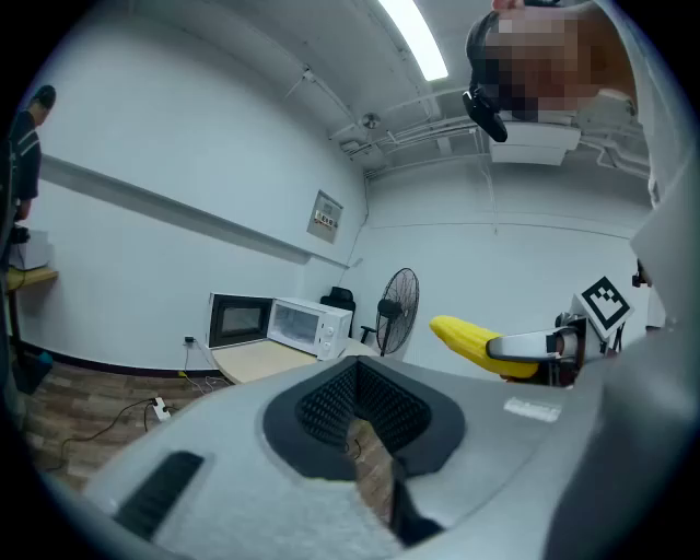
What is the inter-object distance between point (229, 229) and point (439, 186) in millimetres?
2440

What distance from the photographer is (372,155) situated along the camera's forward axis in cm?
207.9

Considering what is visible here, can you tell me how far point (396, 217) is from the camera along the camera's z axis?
2184 millimetres

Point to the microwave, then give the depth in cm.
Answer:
[311, 325], 110.6 cm

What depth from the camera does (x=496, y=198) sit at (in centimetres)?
140.7

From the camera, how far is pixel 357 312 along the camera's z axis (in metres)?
2.27

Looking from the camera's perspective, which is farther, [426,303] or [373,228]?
[373,228]

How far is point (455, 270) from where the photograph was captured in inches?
63.34

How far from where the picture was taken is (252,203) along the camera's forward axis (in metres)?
1.27

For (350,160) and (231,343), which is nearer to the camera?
(231,343)

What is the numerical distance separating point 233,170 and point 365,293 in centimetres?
203.0

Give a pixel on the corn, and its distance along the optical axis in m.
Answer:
(469,341), 0.177 m

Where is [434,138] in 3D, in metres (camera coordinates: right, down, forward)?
(0.984, -1.703, 1.538)

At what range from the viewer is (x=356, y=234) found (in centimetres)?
243.4

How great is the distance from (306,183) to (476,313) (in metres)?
2.27

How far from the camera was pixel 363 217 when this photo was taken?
2.53 m

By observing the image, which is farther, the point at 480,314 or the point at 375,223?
the point at 375,223

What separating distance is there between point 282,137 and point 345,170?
3.213 ft

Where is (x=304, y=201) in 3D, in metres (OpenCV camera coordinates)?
(-0.548, -0.839, 1.691)
